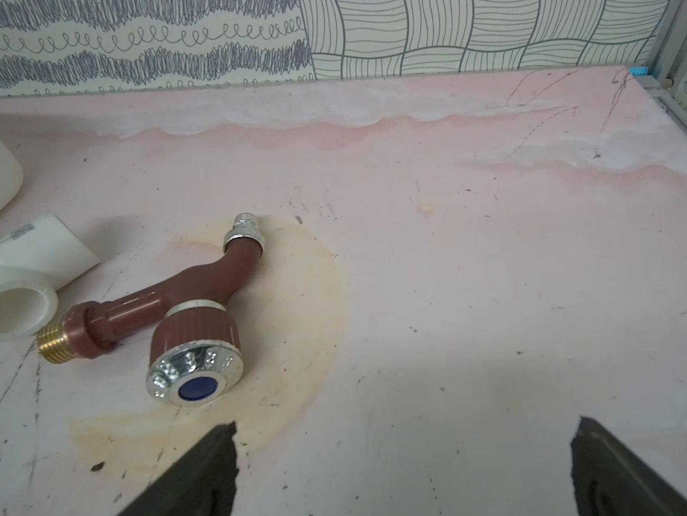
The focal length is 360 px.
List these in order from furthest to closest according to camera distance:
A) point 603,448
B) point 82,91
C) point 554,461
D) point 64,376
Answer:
point 82,91 → point 64,376 → point 554,461 → point 603,448

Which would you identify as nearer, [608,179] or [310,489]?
[310,489]

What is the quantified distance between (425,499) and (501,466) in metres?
0.035

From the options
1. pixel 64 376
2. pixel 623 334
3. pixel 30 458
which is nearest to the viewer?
pixel 623 334

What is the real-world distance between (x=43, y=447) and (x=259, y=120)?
0.845ft

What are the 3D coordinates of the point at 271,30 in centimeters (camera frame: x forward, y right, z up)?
(37.9, -7.2, 22.4)

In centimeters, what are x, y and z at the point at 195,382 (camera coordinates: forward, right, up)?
(17.1, -6.2, -5.0)

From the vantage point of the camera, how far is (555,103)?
11.58 inches

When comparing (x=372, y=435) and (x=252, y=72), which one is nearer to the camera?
(x=372, y=435)

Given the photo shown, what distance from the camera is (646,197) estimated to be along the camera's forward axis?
21.6 centimetres

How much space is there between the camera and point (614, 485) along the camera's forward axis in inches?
2.79

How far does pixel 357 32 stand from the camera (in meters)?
0.367

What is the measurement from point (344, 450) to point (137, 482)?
0.090 metres

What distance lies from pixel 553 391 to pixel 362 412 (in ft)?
0.302

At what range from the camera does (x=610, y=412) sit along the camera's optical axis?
0.492 ft

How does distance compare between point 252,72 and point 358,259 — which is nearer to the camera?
point 358,259

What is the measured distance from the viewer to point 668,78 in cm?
32.7

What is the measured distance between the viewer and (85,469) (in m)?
0.182

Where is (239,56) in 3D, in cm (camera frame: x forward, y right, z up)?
(40.5, -11.1, 20.9)

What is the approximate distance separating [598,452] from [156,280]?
24.3cm

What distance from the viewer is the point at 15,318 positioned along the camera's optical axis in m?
0.221

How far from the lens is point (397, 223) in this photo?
0.791 ft

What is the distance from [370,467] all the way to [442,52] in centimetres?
37.7
